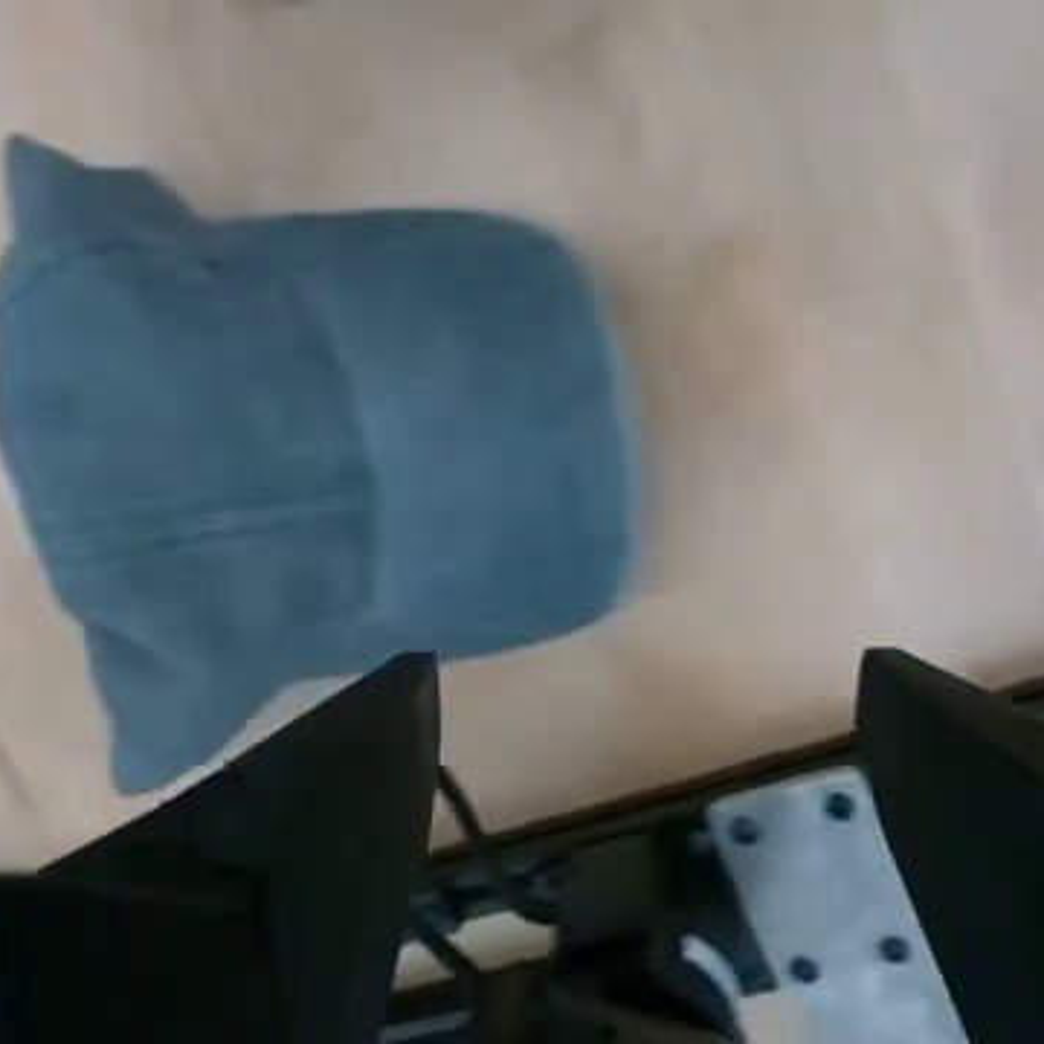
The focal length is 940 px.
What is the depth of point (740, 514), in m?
0.297
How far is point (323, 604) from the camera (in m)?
0.276
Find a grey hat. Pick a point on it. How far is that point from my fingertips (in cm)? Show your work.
Where the fingertips would meet: at (645, 689), depth ≈ 10.9 cm
Grey hat: at (311, 395), depth ≈ 26.6 cm
Ahead = object depth − fingertip depth = 26.6 − 10.9 = 15.7 cm
Right of the fingertips ≈ -7.9 cm
Down from the fingertips ≈ -5.6 cm
Straight-line distance = √(ahead² + right² + down²) = √(15.7² + (-7.9)² + (-5.6)²) = 18.4 cm
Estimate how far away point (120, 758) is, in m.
0.284
